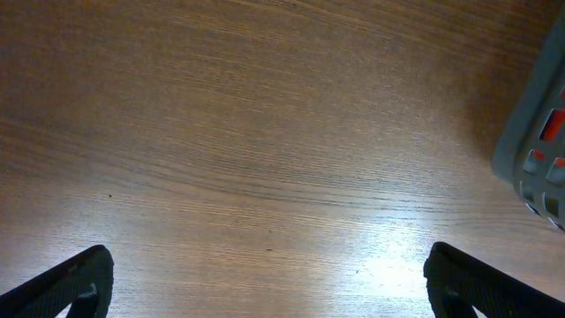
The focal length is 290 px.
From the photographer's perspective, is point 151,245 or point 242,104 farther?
point 151,245

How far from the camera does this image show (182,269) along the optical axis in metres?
0.290

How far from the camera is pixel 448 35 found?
24.9cm

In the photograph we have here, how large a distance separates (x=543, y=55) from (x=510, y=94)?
0.040 m

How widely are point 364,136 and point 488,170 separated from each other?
14.9 centimetres

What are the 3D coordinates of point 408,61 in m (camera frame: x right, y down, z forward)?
(0.110, -0.087, 0.252)

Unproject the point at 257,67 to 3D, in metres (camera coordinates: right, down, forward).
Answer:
(-0.022, -0.076, 0.238)

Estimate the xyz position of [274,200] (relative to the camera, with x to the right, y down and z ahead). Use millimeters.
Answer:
(-9, 39, 278)

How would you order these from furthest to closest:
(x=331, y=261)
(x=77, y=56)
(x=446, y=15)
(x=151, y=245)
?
1. (x=331, y=261)
2. (x=151, y=245)
3. (x=446, y=15)
4. (x=77, y=56)

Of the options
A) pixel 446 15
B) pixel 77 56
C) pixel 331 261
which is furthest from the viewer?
pixel 331 261

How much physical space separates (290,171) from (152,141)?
124 millimetres

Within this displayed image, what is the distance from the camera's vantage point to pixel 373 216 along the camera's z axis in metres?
0.299

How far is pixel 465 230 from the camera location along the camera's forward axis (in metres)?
0.322

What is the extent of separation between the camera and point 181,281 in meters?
0.294

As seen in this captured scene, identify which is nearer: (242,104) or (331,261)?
(242,104)

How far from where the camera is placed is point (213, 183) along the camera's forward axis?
26.5cm

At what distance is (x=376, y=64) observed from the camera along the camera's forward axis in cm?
25.0

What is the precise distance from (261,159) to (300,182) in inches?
1.74

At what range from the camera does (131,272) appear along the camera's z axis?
283 mm

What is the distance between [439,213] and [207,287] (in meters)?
0.260

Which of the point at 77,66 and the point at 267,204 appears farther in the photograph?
the point at 267,204

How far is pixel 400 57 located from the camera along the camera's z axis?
0.821 ft

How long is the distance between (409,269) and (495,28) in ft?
0.851
